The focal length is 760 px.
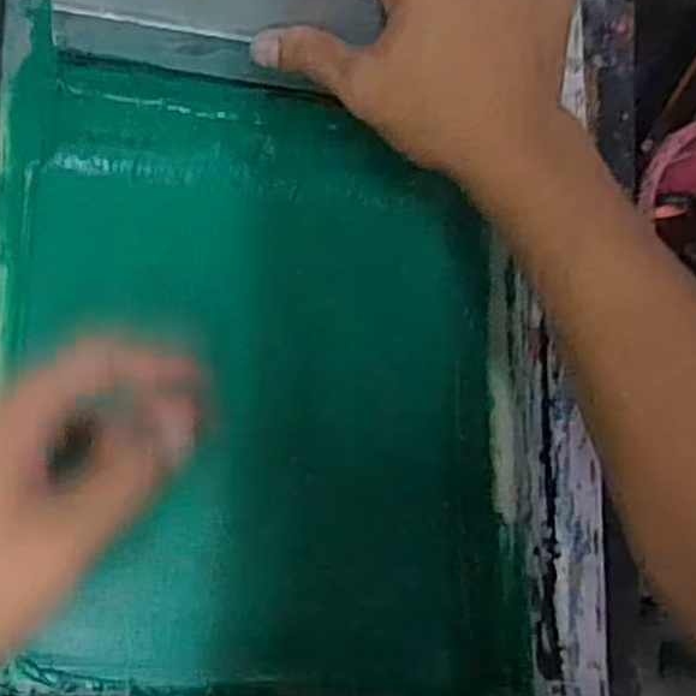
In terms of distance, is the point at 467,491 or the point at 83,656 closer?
the point at 83,656

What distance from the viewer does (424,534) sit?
1.416ft

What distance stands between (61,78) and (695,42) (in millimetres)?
448

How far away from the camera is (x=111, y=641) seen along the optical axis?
359mm

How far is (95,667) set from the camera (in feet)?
1.156

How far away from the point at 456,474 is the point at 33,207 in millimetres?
278

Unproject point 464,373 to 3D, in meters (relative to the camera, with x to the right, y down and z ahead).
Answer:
(0.062, 0.016, 0.454)

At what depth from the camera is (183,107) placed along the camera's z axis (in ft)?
1.459

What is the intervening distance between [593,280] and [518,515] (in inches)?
6.62

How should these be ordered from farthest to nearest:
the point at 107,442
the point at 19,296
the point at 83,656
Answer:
the point at 19,296, the point at 83,656, the point at 107,442

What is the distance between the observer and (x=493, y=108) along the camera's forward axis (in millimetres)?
352

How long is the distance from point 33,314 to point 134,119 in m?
0.128

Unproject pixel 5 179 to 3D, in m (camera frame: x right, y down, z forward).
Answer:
(-0.188, -0.093, 0.402)

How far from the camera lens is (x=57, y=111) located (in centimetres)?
42.3

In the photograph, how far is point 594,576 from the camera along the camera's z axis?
16.10 inches

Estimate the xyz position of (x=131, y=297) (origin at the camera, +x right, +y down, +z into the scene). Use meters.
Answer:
(-0.119, -0.028, 0.407)

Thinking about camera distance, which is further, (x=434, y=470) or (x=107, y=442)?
(x=434, y=470)

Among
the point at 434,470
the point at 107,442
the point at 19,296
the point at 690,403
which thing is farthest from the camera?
the point at 434,470

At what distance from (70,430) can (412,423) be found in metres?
0.250

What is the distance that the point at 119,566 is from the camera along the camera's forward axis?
369mm

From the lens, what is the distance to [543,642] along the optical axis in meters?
0.406

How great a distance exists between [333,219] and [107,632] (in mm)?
259
